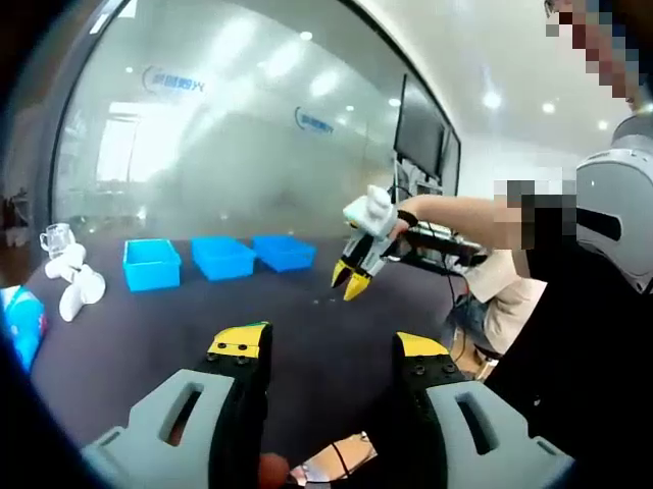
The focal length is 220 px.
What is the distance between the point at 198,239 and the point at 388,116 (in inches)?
55.49

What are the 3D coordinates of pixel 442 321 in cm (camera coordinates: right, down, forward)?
(21.5, 16.9, 36.1)

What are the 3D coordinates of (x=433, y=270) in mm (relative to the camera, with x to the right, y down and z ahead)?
(361, 127, 713)

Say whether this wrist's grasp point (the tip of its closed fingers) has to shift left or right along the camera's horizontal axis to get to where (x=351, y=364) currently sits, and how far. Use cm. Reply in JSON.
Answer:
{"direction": "right", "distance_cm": 2.6}

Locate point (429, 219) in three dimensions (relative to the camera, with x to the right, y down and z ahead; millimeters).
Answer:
(179, -29, 374)

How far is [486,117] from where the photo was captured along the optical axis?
7.084 feet

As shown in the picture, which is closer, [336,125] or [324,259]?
[324,259]

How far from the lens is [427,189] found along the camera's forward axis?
1458mm

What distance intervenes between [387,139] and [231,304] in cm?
142.8

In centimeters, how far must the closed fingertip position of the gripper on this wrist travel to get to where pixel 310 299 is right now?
28.7

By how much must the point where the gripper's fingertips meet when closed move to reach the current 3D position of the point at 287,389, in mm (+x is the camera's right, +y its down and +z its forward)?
(-44, 110, 54)

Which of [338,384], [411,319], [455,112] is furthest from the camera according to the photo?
[455,112]

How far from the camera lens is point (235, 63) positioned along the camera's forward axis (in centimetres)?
54.8

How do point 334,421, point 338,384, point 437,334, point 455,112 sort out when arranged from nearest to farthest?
point 334,421 → point 338,384 → point 437,334 → point 455,112

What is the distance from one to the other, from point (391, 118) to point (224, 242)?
1388 mm

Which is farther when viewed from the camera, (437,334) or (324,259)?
(324,259)

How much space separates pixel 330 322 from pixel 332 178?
2.826ft

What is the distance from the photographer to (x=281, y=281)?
0.454 metres

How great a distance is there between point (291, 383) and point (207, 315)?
0.557 ft

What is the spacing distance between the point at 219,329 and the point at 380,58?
67.09 inches

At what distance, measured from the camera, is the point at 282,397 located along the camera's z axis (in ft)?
0.543

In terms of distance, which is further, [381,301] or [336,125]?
[336,125]

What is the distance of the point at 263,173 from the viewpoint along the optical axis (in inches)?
31.17

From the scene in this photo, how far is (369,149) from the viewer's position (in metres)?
1.255

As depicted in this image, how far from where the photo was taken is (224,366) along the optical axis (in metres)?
0.065

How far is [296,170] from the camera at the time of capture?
2.969ft

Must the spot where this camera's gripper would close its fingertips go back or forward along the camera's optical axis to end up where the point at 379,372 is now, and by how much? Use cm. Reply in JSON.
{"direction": "forward", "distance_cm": 9.9}
